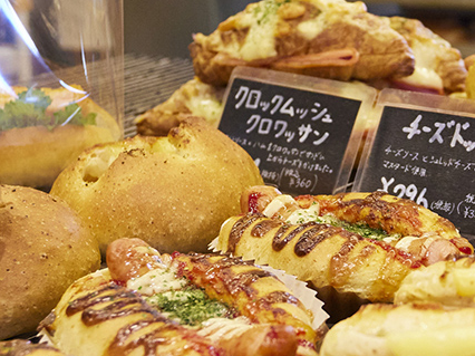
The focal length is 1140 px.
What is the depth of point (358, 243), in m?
0.50
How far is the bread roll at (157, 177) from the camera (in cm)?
55.4
